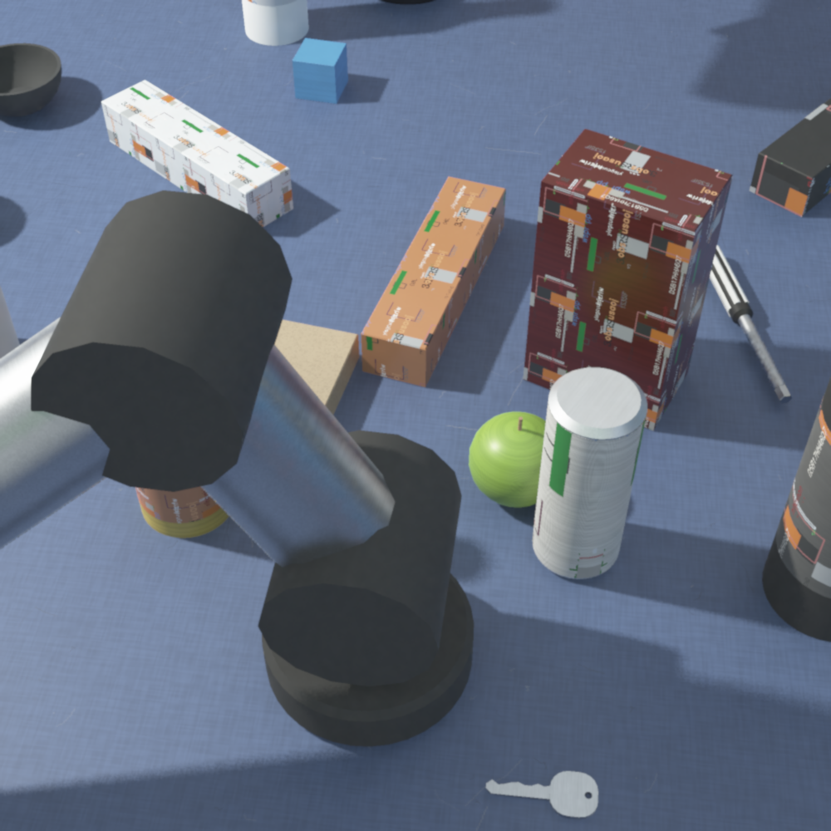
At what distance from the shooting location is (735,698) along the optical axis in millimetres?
690

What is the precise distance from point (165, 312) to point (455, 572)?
0.32 m

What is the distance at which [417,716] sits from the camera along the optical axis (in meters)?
0.66

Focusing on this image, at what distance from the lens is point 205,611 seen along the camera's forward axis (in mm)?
729

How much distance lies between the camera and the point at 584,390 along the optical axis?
0.67 metres

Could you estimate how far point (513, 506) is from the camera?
76.7cm

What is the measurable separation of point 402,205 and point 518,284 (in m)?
0.13

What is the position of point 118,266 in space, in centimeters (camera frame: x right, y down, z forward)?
(-12.3, -6.2, 51.2)

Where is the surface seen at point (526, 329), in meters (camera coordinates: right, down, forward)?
(0.080, -0.062, 0.893)

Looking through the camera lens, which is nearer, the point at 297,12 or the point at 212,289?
the point at 212,289

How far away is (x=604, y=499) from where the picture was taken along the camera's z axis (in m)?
0.69

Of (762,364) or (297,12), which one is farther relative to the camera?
(297,12)

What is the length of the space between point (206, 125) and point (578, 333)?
382 millimetres

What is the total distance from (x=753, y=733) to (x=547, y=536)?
157 mm

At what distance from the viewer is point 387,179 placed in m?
1.02

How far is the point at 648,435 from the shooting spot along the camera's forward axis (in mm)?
824
